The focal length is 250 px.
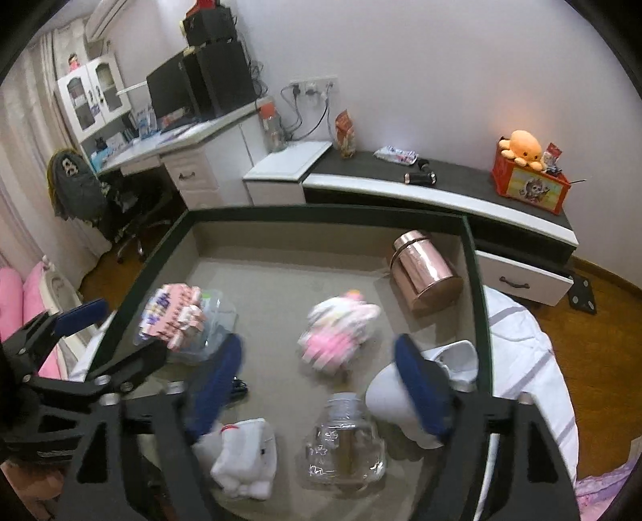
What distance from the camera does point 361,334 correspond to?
0.158 m

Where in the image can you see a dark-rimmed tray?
(478,305)

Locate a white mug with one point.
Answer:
[405, 397]

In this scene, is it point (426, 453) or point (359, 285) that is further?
point (359, 285)

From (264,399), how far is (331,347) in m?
0.067

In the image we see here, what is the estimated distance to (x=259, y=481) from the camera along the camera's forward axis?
9.2 centimetres

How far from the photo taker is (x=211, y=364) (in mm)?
90

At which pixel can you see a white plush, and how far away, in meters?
(245, 457), 0.095 meters

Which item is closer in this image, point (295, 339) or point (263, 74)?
point (295, 339)

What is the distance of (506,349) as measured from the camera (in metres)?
0.147

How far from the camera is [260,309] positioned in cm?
21.4

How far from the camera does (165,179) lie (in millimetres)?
1710

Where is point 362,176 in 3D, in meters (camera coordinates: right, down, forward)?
(0.181, -0.391, 0.919)

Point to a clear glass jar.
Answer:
(345, 441)

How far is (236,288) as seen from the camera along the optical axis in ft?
0.765

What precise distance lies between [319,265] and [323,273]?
0.034 feet

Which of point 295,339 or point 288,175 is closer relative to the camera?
point 295,339

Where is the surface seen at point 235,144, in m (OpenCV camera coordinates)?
(-0.359, -0.580, 0.950)

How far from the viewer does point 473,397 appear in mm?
65

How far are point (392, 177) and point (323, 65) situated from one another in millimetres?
623

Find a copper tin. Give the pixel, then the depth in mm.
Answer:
(425, 273), 160 mm

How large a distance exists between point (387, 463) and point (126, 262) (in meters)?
2.139
